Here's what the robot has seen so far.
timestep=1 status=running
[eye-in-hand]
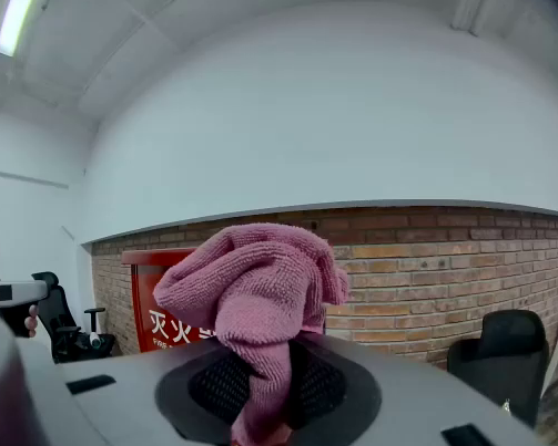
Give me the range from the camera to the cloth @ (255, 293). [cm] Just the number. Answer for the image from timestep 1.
6.8
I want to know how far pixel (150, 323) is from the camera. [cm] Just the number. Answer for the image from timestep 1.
20.8
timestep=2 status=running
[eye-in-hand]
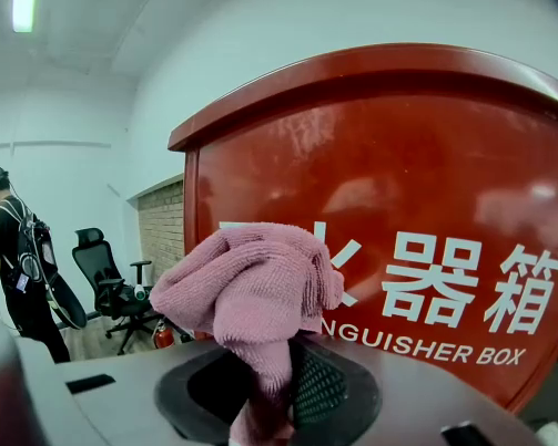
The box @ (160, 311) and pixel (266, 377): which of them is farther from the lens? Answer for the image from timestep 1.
box @ (160, 311)
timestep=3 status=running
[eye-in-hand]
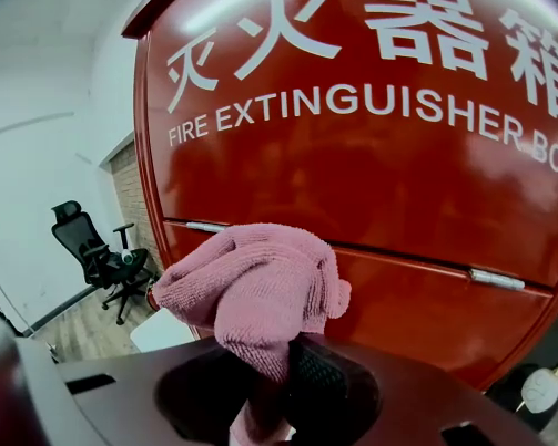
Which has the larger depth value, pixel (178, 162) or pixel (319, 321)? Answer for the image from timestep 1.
pixel (178, 162)
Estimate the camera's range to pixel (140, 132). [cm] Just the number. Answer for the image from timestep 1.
99.0
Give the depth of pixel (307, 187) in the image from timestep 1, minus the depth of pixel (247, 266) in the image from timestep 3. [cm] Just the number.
50.7
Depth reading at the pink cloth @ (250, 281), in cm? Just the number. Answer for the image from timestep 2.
6.8
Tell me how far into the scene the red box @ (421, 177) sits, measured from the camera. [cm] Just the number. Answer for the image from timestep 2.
6.0
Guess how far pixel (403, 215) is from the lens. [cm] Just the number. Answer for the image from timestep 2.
6.5
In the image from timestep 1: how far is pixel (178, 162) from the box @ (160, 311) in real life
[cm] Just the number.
82.6
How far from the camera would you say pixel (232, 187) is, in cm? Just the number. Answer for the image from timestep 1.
67.6
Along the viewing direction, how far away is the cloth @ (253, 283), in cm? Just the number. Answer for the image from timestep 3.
7.5
